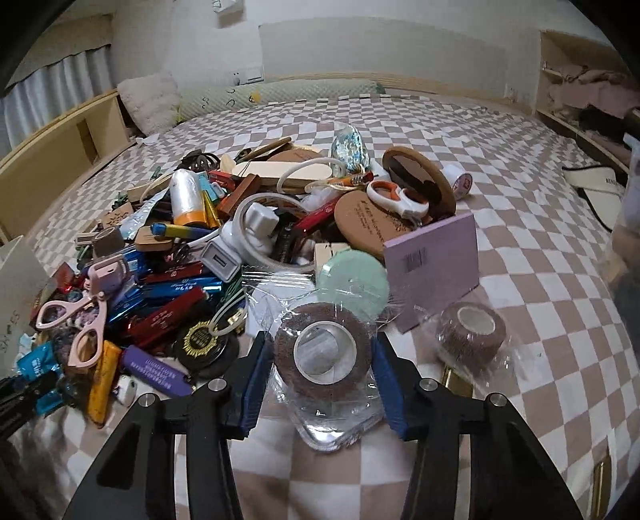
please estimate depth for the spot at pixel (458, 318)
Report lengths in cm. 13.7 centimetres
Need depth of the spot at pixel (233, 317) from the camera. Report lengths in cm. 17.9 centimetres
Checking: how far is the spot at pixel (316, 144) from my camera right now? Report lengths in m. 0.426 metres
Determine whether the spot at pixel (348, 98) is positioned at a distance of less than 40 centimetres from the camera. no
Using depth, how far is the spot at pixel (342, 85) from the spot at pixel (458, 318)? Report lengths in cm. 98.9 centimetres
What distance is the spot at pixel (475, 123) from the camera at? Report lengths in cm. 54.9 centimetres
